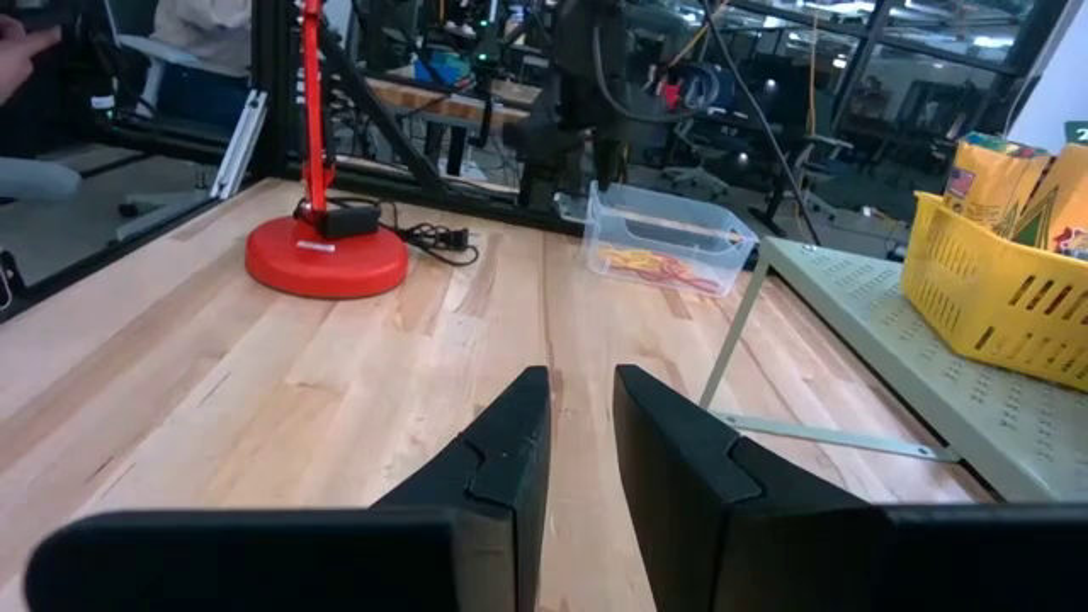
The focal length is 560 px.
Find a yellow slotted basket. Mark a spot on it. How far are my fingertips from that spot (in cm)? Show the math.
Where the fingertips would meet: at (596, 397), depth ≈ 10.9 cm
Yellow slotted basket: at (998, 291), depth ≈ 24.3 cm
Ahead = object depth − fingertip depth = 24.3 − 10.9 = 13.4 cm
Right of the fingertips ≈ 19.1 cm
Down from the fingertips ≈ -2.3 cm
Total distance = √(ahead² + right² + down²) = √(13.4² + 19.1² + (-2.3)²) = 23.4 cm
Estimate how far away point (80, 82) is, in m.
0.688
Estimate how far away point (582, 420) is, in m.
0.409
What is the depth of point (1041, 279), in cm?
23.2
